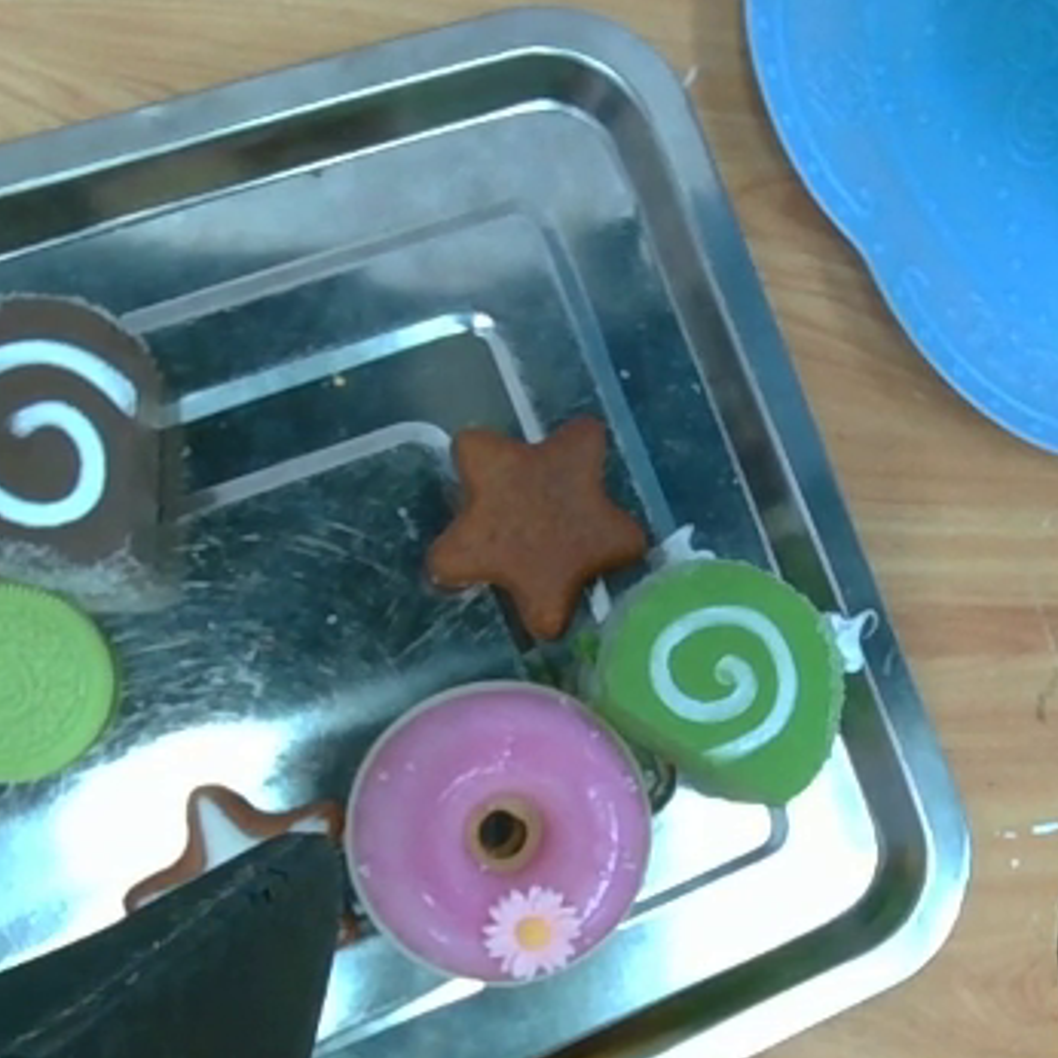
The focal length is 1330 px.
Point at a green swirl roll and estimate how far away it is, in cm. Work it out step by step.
Position in the image: (720, 677)
Endpoints: (621, 605), (829, 744)
Size in the image = √((829 - 621)² + (744 - 605)²) = 250 px
Real size ≈ 5.8 cm
Distance = focal length × real size / size in the image = 1330 × 5.8 / 250 = 30.9 cm
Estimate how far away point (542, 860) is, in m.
0.298
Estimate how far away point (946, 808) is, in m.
0.340
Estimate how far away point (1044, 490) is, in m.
0.361
